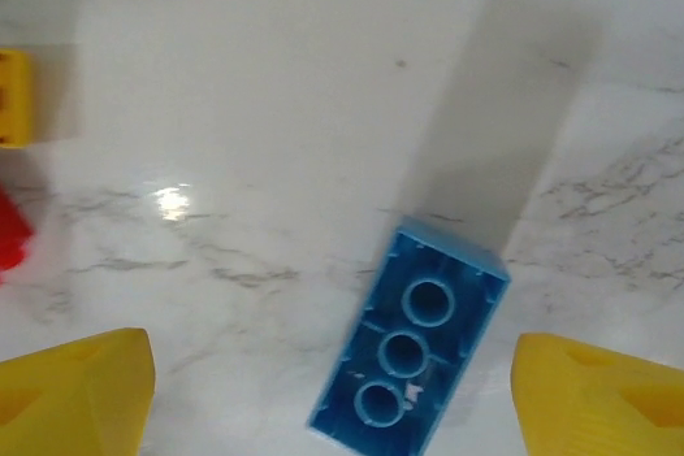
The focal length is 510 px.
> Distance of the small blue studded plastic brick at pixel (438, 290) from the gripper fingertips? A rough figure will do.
6 centimetres
